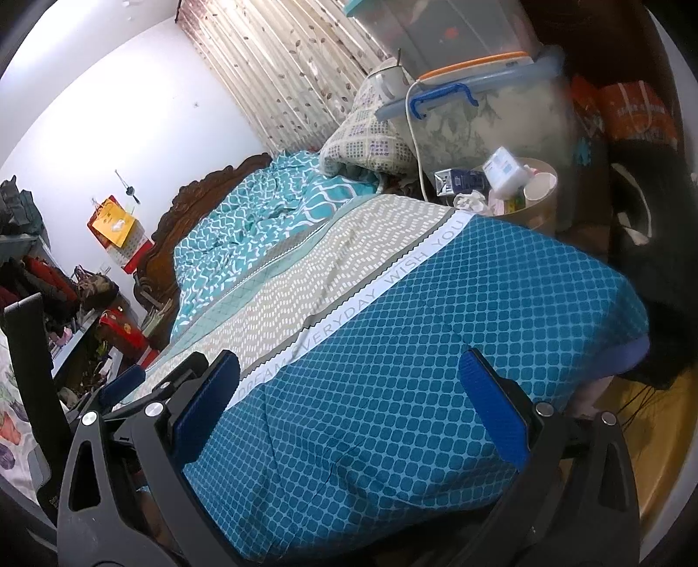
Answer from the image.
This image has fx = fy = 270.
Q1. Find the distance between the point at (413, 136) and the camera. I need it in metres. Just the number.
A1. 0.512

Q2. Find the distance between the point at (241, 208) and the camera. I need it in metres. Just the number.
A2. 1.989

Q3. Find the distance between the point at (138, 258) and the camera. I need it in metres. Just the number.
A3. 1.868

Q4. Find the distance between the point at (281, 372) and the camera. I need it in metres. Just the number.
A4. 0.337

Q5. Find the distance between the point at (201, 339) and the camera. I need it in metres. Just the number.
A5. 0.629

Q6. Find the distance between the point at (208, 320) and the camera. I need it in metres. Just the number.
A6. 0.672

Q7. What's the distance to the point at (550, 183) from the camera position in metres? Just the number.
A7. 0.320

